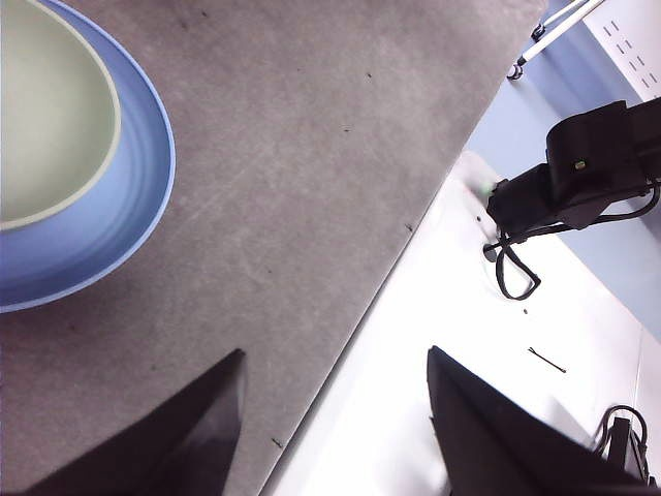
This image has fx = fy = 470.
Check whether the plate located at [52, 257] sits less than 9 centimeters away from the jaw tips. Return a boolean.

false

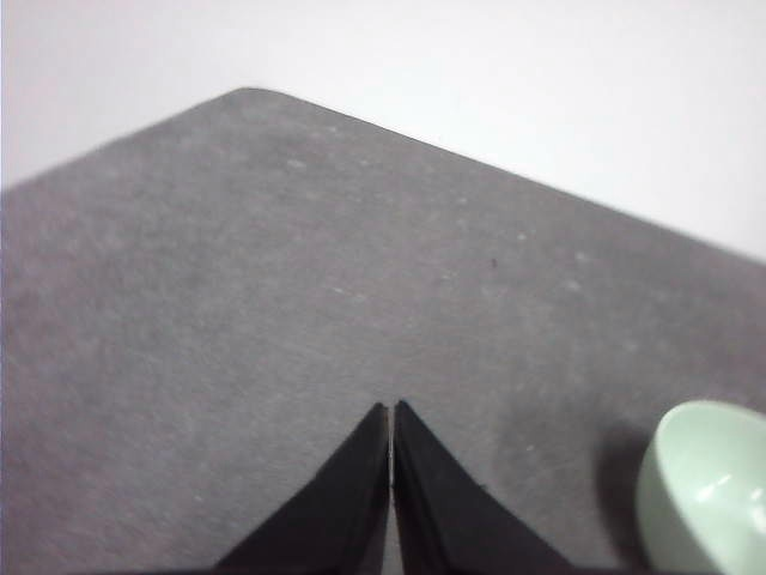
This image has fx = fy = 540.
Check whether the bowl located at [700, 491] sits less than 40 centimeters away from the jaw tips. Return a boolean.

true

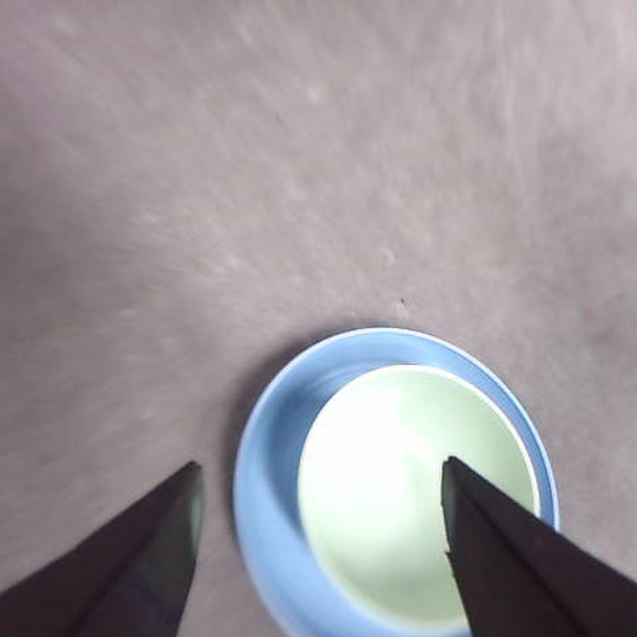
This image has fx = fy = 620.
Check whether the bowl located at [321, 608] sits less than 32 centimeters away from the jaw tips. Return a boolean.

true

